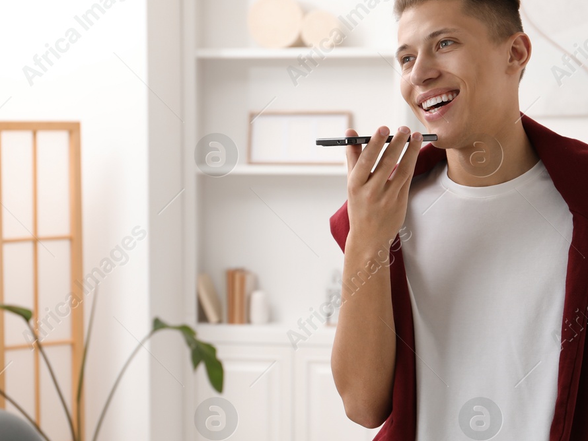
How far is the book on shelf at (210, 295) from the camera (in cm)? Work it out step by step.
Endpoints: (199, 273), (219, 323)
Real span ~ 24.1 cm
Apparent span = sqrt((219 - 199)**2 + (323 - 273)**2) = 54 px
Focal length ~ 940 px
Depth = focal length * real span / apparent span = 940 * 24.1 / 54 = 419.5 cm
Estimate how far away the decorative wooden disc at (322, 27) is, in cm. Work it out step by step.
Endpoints: (300, 32), (344, 32)
Real span ~ 18.8 cm
Apparent span = 344 - 300 = 44 px
Depth = focal length * real span / apparent span = 940 * 18.8 / 44 = 401.6 cm
